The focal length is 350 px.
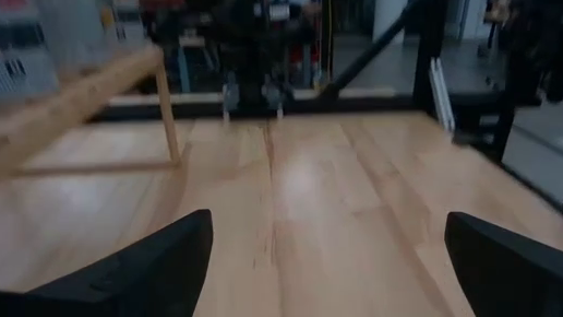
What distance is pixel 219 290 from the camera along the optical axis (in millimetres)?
303

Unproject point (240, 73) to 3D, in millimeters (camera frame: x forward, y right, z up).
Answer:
(706, -78, 165)

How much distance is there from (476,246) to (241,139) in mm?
546

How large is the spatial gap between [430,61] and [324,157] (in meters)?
0.347

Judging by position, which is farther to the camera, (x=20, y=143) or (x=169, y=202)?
(x=169, y=202)

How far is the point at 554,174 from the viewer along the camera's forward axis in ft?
7.481

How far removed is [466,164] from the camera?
1.683ft

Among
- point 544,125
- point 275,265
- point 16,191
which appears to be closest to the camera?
point 275,265

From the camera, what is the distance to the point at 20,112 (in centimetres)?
21.4

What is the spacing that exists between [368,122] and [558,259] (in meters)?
0.634

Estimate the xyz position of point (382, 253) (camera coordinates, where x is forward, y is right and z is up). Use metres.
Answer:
(0.339, 0.100, -0.093)

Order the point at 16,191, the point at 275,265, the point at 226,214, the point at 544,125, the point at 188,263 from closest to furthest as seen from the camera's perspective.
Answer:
1. the point at 188,263
2. the point at 275,265
3. the point at 226,214
4. the point at 16,191
5. the point at 544,125

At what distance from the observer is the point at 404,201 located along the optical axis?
0.422m

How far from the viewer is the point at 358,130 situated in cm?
64.9

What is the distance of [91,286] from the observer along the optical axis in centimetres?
6.0

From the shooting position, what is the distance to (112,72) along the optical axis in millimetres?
321

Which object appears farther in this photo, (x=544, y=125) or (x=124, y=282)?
(x=544, y=125)

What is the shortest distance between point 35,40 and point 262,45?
47.9 cm

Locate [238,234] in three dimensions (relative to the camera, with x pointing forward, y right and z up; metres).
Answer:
(0.375, -0.045, -0.080)

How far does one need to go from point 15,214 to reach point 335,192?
37.7 centimetres

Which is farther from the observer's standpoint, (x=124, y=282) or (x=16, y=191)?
(x=16, y=191)

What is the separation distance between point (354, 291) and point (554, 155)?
3.028 metres

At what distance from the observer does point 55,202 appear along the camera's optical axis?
1.465ft
